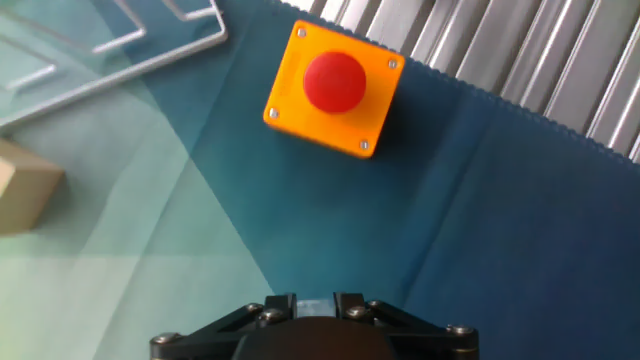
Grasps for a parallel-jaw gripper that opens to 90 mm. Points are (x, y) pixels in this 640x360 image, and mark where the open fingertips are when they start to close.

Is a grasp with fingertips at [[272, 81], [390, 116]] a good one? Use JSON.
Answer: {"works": true}

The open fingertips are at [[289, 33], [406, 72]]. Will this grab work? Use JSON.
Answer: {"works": true}

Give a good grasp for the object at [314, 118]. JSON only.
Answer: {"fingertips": [[274, 76], [390, 117]]}

